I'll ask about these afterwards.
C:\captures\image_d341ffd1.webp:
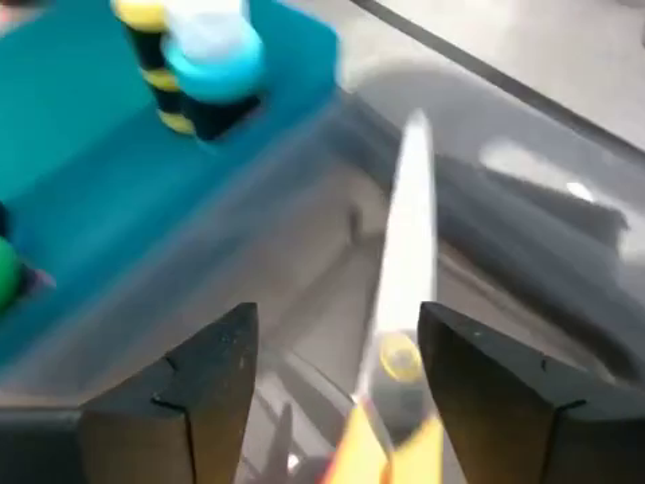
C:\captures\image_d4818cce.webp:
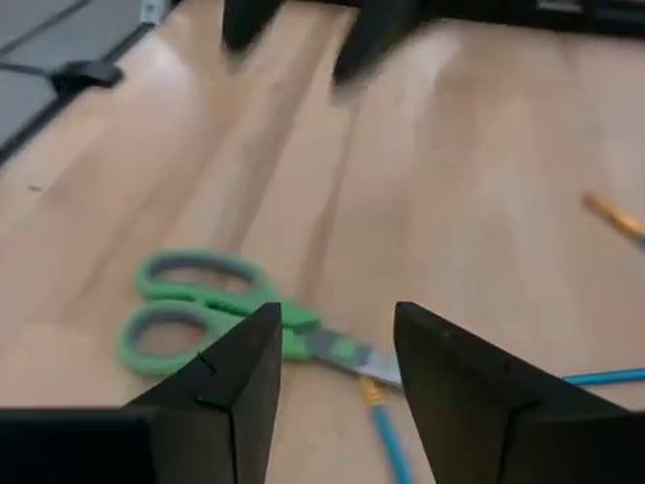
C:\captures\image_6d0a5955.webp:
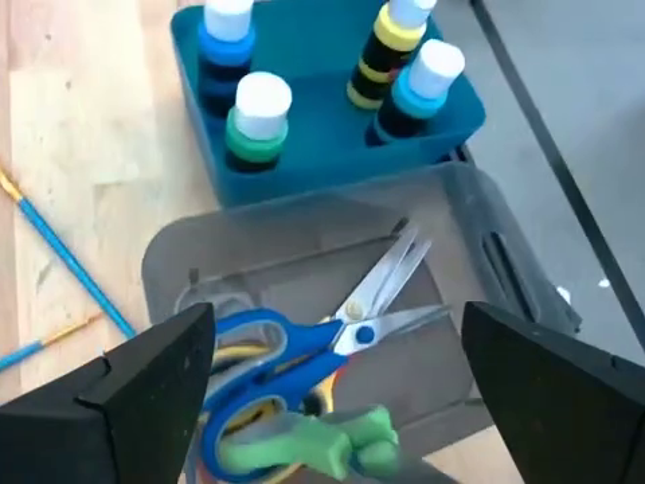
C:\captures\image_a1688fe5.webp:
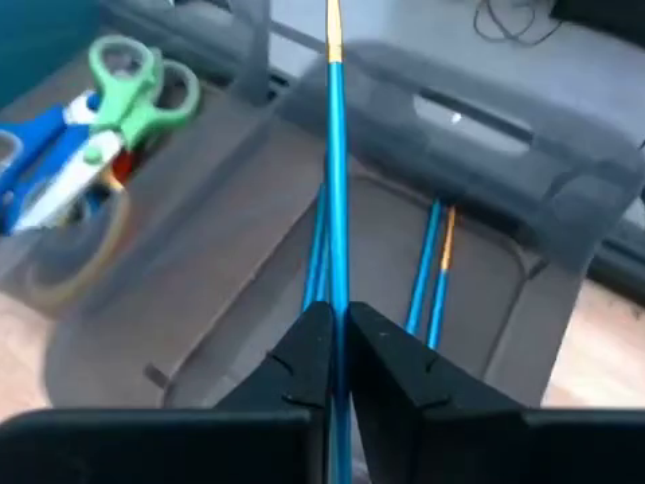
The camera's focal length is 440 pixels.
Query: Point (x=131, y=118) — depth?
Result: 9.3 inches
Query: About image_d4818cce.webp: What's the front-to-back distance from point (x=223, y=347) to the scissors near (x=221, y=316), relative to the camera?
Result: 5.3 inches
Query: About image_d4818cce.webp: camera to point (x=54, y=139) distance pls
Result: 12.3 inches
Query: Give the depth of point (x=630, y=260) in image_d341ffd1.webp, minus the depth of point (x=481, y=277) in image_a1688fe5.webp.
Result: -1.6 inches
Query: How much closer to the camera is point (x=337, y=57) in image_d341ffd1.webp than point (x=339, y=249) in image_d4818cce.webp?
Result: 3.7 inches
